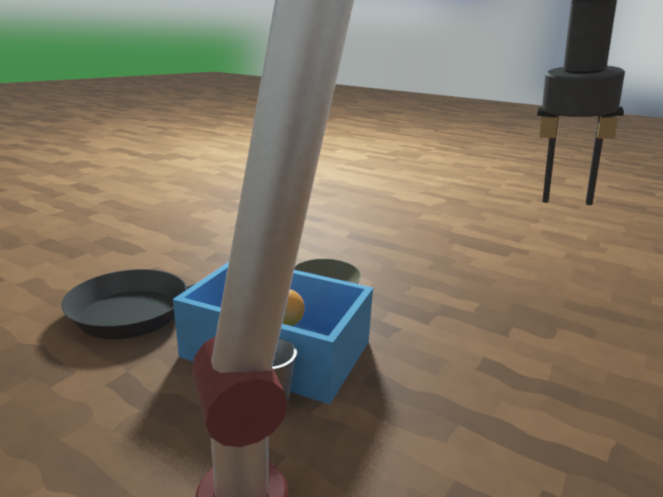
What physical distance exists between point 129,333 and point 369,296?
0.459 meters

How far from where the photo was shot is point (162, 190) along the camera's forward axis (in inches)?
71.95

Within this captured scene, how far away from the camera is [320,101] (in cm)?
43.6

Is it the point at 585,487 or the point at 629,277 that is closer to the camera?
the point at 585,487

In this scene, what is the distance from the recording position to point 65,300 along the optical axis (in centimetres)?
100.7

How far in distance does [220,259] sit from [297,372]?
1.862 ft

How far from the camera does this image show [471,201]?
1860 mm

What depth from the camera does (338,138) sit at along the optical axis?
112.27 inches

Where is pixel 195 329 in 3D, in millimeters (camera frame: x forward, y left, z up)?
(876, 236, -141)

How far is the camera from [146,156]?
228.1 centimetres

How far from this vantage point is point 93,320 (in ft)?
3.322

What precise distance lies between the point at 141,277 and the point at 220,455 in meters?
0.671

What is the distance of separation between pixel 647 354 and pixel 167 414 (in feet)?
2.955

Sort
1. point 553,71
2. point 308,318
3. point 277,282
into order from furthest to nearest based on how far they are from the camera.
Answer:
point 308,318
point 553,71
point 277,282

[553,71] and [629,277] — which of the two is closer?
[553,71]

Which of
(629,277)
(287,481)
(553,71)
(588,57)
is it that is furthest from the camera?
(629,277)

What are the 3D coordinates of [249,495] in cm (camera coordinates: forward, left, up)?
(58.4, 9.5, -28.7)

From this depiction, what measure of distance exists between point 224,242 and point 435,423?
0.835m

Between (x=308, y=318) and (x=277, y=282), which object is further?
(x=308, y=318)

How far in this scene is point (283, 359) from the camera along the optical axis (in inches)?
31.71

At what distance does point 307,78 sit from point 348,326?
1.632 ft

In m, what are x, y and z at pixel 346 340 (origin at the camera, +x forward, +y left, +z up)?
(0.841, -0.026, -0.153)

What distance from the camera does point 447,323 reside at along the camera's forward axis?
1064 mm
